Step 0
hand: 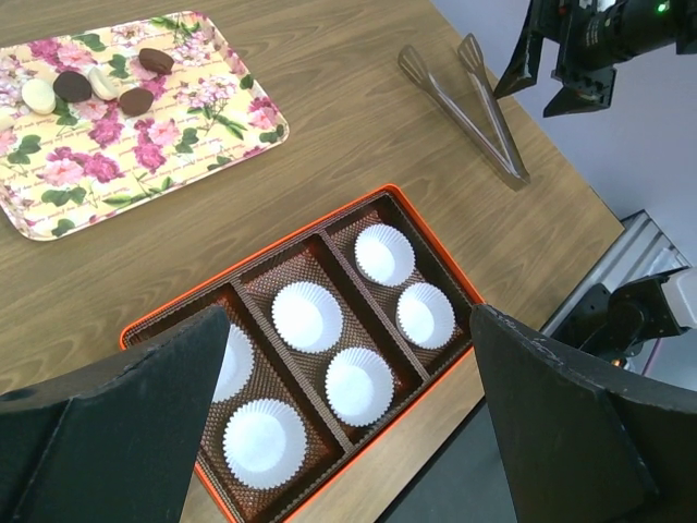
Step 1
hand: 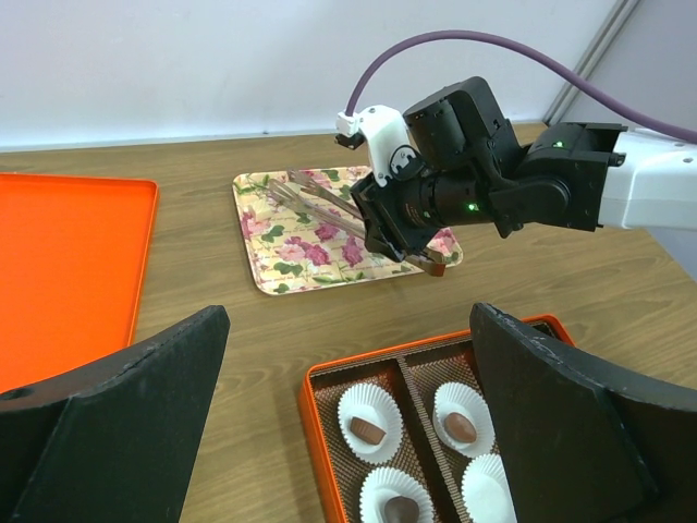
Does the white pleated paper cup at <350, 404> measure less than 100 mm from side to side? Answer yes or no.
yes
